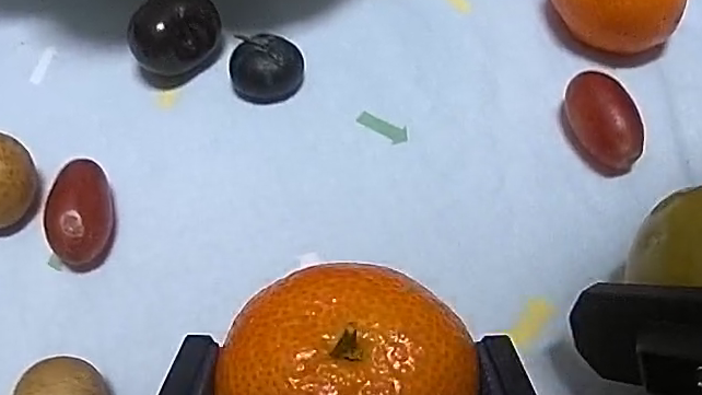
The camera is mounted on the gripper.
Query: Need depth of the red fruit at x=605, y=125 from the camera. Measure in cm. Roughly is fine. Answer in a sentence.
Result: The estimated depth of the red fruit at x=605, y=125 from the camera is 17 cm.
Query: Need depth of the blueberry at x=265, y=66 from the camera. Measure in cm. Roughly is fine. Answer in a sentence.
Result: The estimated depth of the blueberry at x=265, y=66 from the camera is 18 cm.
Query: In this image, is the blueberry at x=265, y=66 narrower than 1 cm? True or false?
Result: false
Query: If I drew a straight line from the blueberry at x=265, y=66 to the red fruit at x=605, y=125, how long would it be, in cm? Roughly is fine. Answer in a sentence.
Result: The blueberry at x=265, y=66 and the red fruit at x=605, y=125 are 9 cm apart.
